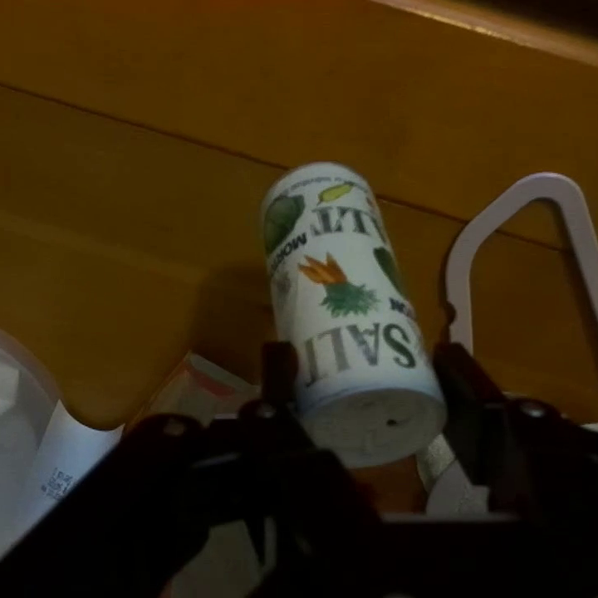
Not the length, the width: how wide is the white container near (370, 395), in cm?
3.7 cm.
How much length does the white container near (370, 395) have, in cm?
9.8 cm.
